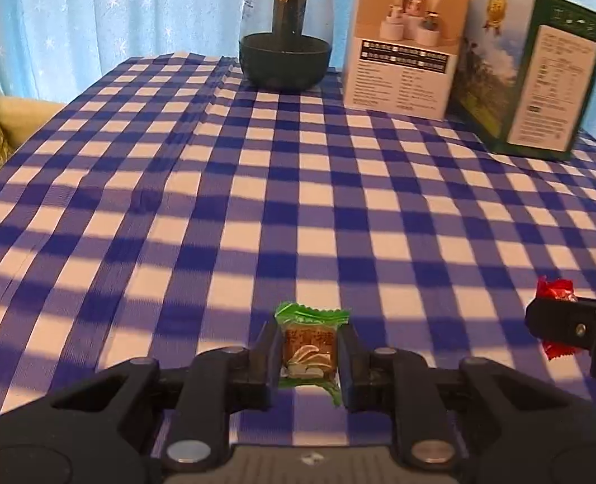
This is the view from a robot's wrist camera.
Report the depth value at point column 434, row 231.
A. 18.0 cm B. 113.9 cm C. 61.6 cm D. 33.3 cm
D. 33.3 cm
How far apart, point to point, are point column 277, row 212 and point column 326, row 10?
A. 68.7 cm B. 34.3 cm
B. 34.3 cm
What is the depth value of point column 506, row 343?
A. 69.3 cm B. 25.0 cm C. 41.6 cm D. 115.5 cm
B. 25.0 cm
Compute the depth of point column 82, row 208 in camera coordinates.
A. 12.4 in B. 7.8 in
A. 12.4 in
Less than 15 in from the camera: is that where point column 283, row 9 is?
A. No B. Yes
A. No
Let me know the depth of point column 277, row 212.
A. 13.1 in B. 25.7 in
A. 13.1 in
